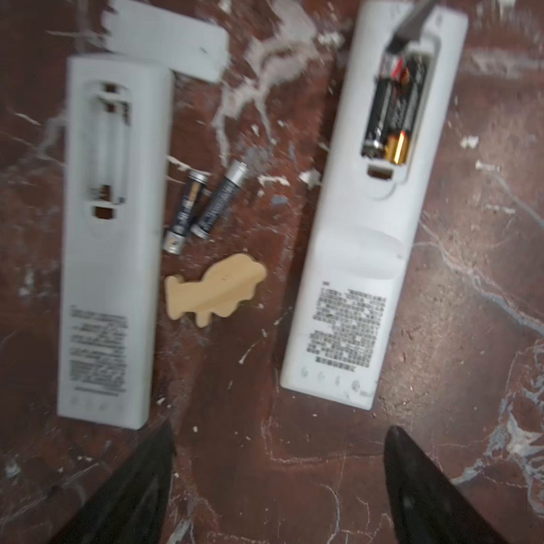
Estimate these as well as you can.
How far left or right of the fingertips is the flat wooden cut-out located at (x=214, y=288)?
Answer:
left: 3 cm
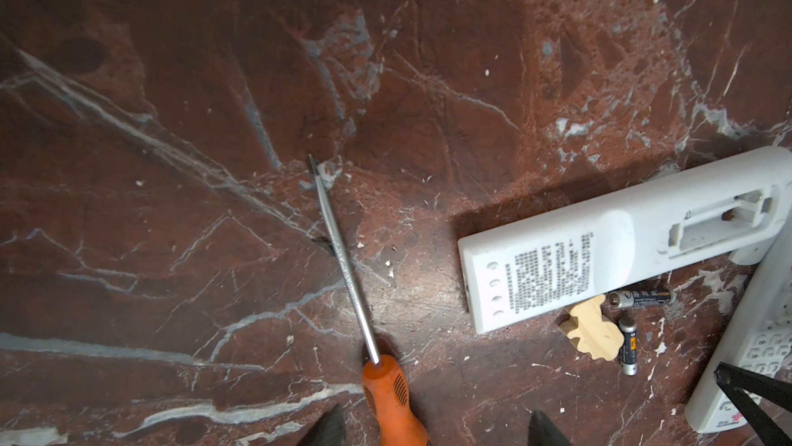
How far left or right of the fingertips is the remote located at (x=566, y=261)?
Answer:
right: 7 cm
